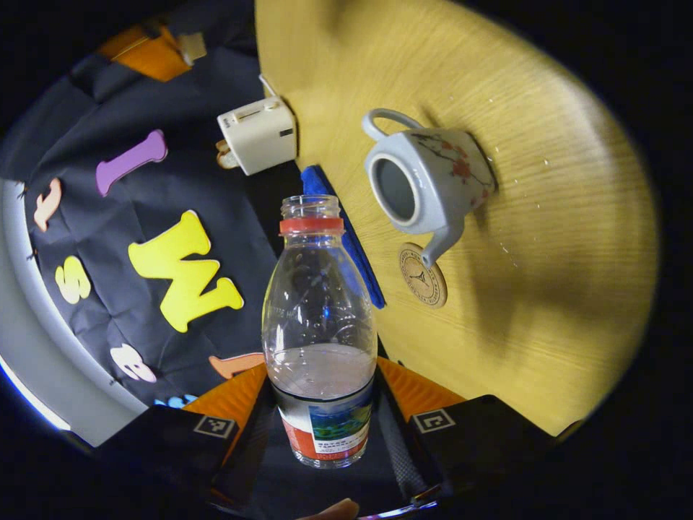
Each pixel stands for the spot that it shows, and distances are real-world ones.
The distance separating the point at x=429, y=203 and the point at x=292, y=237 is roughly 3.4 inches.
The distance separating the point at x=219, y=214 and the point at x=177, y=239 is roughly 6.3 inches.
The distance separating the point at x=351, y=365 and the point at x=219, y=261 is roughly 23.9 inches.
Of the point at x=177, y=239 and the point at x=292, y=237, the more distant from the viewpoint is the point at x=177, y=239.
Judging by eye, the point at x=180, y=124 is 17.1 inches from the camera.
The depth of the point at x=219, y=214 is 22.1 inches.
